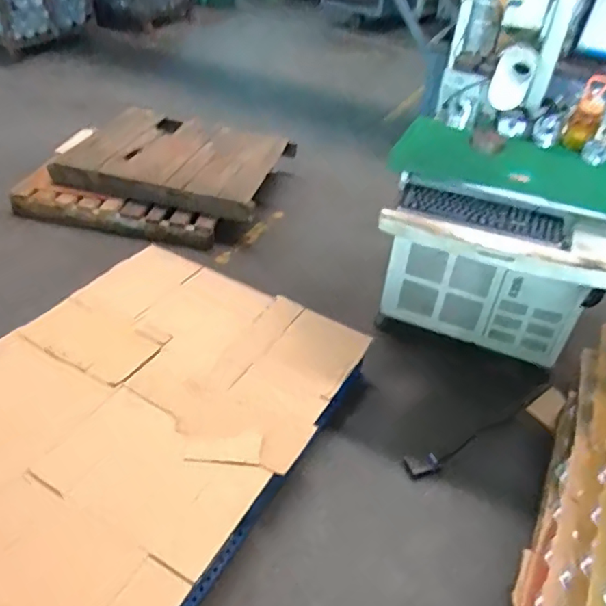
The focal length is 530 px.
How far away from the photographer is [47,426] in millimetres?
1558

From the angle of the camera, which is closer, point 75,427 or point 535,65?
point 75,427

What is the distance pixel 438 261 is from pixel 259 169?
112.2 cm

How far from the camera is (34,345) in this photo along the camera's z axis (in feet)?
5.64

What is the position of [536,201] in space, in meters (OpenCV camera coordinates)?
(0.659, -0.287, 1.503)

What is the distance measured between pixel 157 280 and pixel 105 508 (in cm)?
88.8

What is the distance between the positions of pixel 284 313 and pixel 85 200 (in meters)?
1.29

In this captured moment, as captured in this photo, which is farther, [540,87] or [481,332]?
[481,332]

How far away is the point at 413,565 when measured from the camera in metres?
1.46

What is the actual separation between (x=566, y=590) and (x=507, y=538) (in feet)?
1.26

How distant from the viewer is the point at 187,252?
256.6cm

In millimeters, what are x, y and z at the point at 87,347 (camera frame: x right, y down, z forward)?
(-703, 144, 1741)

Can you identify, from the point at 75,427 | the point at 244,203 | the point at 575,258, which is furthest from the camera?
the point at 244,203

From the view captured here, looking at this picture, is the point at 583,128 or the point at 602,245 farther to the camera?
the point at 583,128

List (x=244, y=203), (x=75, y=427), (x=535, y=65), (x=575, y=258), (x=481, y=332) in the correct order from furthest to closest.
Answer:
(x=244, y=203)
(x=481, y=332)
(x=535, y=65)
(x=75, y=427)
(x=575, y=258)

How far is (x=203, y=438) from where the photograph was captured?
1532mm

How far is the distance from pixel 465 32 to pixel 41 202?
2.07 m

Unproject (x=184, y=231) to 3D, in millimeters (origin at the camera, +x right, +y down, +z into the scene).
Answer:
(-573, -345, 2572)

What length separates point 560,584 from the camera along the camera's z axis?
1134 mm

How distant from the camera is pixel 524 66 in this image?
1746mm

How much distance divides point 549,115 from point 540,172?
276 mm

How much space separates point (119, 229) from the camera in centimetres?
256.4

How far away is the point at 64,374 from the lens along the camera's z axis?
1677mm
